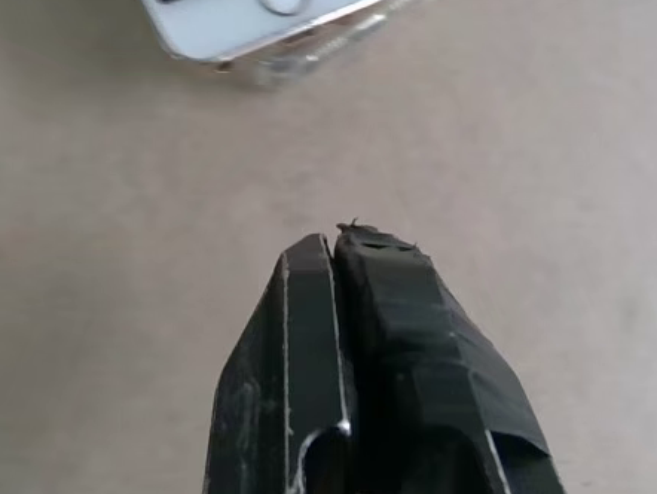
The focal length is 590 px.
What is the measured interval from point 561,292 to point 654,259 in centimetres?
3.4

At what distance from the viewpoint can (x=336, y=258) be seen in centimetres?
8.4

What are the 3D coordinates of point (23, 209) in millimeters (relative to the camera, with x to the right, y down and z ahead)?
(-62, -8, 113)

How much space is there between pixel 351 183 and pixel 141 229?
0.052 meters

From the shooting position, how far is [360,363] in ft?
0.223

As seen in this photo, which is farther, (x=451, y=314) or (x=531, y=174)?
(x=531, y=174)

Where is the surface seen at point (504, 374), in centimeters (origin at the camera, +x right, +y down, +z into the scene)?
(1.9, 1.4, 6.7)

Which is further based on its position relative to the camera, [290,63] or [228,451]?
[290,63]

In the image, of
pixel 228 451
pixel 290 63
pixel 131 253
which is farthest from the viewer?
pixel 290 63

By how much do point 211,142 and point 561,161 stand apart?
0.100 m

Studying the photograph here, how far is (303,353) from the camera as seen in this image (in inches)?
2.57

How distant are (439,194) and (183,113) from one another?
68 mm

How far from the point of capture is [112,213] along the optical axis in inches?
4.67

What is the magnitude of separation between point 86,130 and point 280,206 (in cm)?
4.6

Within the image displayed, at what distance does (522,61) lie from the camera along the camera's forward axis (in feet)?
0.564

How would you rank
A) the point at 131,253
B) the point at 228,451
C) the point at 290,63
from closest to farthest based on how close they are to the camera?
the point at 228,451, the point at 131,253, the point at 290,63

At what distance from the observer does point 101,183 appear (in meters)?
0.120

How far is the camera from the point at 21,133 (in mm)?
117

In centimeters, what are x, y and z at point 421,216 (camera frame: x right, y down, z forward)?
(2.3, -0.8, 15.1)

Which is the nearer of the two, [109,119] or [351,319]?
[351,319]

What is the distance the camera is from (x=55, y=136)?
119mm

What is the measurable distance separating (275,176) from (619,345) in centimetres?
10.2

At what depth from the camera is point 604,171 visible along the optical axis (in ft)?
0.572
